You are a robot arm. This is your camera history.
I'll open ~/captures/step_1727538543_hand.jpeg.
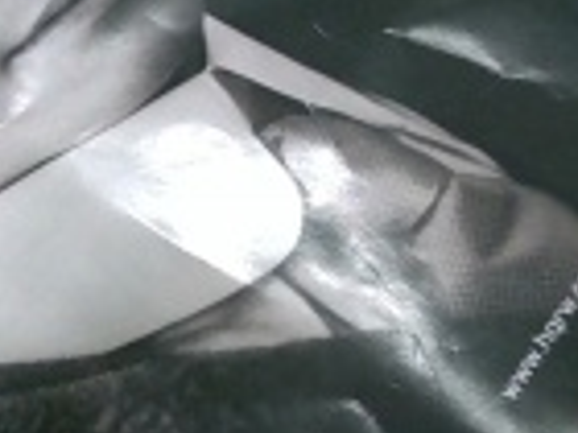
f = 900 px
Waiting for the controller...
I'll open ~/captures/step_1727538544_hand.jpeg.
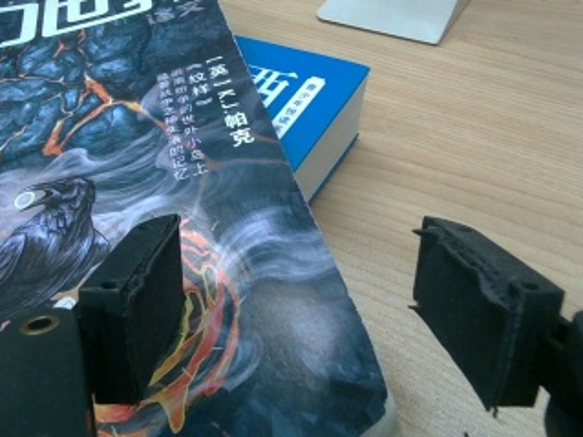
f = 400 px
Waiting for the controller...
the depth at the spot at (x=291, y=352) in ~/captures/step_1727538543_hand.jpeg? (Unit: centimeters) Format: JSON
{"result_cm": 8.4}
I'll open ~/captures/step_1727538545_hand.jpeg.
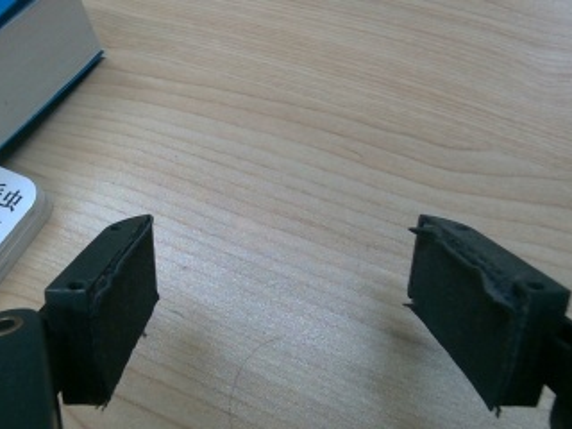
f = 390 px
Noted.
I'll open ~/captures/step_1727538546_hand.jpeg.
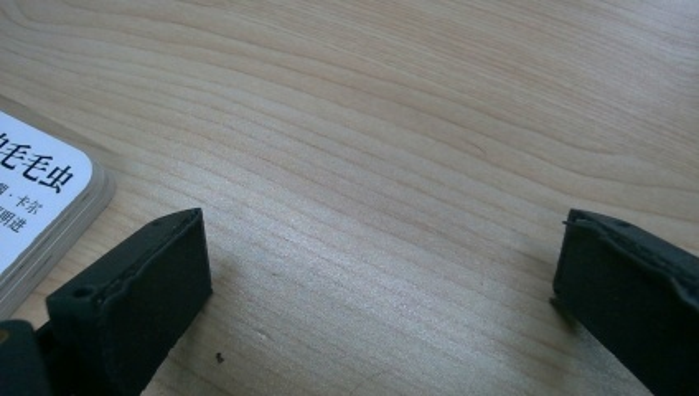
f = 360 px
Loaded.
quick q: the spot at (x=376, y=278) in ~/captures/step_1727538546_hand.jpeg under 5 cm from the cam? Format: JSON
{"result": false}
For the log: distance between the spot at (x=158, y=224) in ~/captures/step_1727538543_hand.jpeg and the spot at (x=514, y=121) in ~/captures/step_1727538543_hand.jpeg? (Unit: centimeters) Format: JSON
{"result_cm": 3.8}
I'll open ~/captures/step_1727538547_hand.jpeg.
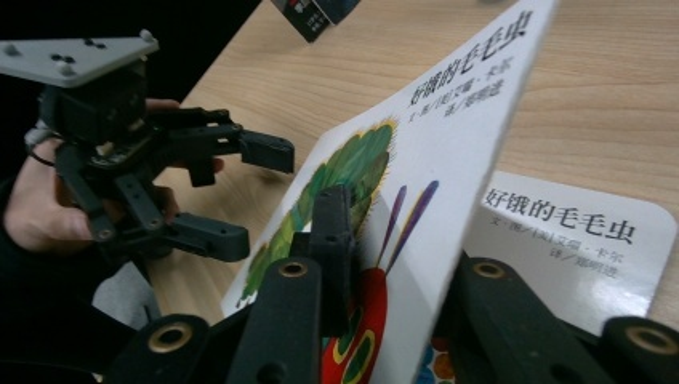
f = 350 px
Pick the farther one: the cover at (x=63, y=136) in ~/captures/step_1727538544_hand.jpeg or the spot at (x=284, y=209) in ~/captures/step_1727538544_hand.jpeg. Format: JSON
{"result": "cover at (x=63, y=136) in ~/captures/step_1727538544_hand.jpeg"}
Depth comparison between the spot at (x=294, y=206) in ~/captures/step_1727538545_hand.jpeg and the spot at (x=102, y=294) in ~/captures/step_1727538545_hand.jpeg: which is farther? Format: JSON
{"result": "spot at (x=294, y=206) in ~/captures/step_1727538545_hand.jpeg"}
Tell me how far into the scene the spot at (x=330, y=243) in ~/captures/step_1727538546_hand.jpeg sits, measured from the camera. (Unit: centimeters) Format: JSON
{"result_cm": 10.1}
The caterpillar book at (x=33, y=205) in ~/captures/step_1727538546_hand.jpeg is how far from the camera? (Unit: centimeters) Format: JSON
{"result_cm": 9.4}
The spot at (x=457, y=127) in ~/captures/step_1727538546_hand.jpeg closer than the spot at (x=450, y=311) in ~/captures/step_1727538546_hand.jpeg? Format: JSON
{"result": false}
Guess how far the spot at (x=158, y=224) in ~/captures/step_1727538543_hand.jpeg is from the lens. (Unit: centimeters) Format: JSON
{"result_cm": 9.3}
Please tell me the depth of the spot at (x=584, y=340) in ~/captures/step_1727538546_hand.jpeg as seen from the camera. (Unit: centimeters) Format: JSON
{"result_cm": 8.9}
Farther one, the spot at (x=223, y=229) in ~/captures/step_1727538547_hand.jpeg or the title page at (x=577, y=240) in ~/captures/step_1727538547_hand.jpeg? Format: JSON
{"result": "spot at (x=223, y=229) in ~/captures/step_1727538547_hand.jpeg"}
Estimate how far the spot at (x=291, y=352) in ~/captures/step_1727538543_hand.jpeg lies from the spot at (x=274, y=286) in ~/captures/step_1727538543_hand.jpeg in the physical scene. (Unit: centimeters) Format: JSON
{"result_cm": 0.7}
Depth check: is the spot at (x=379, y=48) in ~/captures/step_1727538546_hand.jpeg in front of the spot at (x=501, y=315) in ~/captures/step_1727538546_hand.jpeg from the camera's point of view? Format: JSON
{"result": false}
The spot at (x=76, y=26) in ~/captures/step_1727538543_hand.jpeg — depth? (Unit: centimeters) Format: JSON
{"result_cm": 11.2}
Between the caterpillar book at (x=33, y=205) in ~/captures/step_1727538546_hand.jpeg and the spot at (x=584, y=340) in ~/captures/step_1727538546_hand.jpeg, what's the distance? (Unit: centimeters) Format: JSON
{"result_cm": 14.6}
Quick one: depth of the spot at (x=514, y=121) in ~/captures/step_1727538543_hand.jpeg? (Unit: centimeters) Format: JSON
{"result_cm": 9.2}
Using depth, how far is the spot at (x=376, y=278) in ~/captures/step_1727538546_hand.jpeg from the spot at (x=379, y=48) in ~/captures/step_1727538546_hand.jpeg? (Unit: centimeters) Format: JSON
{"result_cm": 8.7}
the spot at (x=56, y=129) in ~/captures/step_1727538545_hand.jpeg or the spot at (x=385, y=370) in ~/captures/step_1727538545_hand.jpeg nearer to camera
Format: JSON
{"result": "spot at (x=385, y=370) in ~/captures/step_1727538545_hand.jpeg"}
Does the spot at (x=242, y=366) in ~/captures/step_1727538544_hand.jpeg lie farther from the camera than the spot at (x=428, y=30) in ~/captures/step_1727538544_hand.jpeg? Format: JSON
{"result": false}
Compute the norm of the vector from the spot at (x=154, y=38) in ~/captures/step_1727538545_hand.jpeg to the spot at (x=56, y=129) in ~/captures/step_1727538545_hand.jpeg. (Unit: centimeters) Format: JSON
{"result_cm": 6.4}
